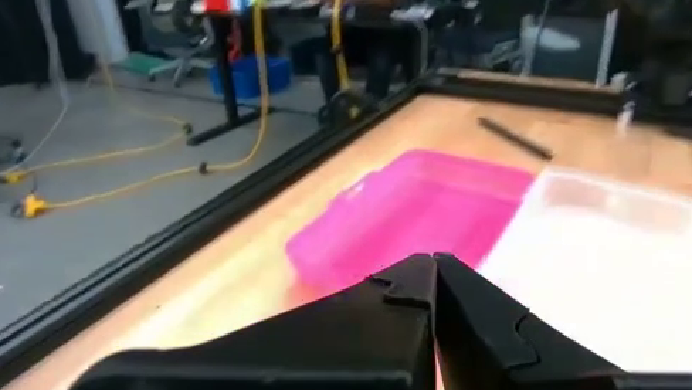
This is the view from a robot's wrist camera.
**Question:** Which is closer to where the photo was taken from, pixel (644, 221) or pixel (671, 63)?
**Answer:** pixel (644, 221)

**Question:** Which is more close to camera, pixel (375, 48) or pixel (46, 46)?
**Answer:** pixel (375, 48)

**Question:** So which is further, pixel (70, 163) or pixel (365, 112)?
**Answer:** pixel (70, 163)

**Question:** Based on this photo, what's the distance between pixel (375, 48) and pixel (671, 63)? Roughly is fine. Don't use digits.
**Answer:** one hundred fifty-two centimetres

